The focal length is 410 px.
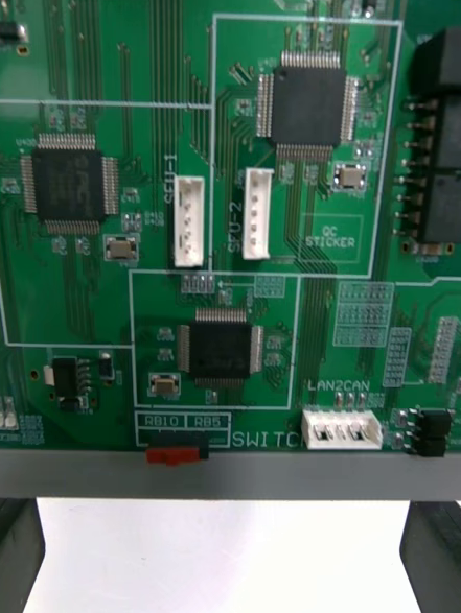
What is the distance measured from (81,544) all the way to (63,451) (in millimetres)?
200

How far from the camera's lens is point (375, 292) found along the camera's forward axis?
65 millimetres

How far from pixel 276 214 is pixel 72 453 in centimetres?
5.4

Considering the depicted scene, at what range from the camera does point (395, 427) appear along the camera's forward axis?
0.072 meters

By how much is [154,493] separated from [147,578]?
0.192m

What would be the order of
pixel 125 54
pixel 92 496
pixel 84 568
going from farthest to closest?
pixel 84 568 → pixel 92 496 → pixel 125 54

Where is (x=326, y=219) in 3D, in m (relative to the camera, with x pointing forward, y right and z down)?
(0.062, 0.014, -0.013)

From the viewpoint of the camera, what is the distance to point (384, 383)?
70 mm

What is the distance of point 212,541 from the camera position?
0.231 metres

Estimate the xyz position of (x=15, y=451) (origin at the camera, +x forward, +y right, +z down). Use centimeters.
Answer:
(7.2, -3.8, 2.6)

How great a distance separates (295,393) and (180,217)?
0.114 ft

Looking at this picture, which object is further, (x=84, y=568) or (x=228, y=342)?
(x=84, y=568)

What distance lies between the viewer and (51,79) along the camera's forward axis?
5.5 centimetres

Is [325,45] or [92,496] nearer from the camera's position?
[325,45]

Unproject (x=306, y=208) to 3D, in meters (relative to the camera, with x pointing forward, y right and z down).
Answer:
(0.061, 0.011, -0.015)

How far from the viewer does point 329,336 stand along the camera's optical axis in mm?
67

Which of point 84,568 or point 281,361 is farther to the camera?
point 84,568

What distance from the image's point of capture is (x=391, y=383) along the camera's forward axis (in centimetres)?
7.0

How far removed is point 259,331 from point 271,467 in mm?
26

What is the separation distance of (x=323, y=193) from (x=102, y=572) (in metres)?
0.248

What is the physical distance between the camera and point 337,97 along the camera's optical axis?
0.056 meters

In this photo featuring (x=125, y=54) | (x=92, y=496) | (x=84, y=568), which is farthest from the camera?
(x=84, y=568)

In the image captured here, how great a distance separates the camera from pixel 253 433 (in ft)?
0.236
